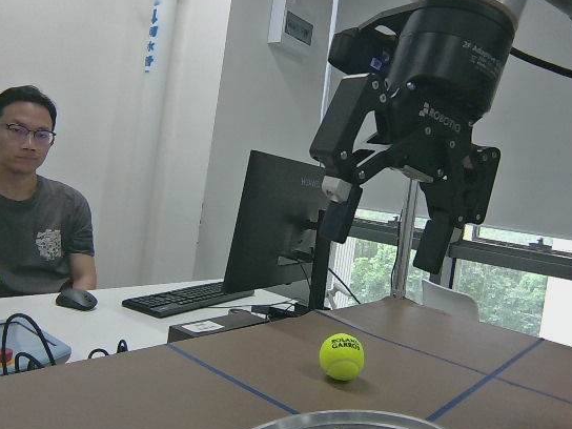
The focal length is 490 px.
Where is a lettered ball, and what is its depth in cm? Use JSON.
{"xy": [341, 352], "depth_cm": 72.1}
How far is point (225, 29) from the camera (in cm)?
245.4
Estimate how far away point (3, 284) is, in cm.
143.9
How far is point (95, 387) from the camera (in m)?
0.609
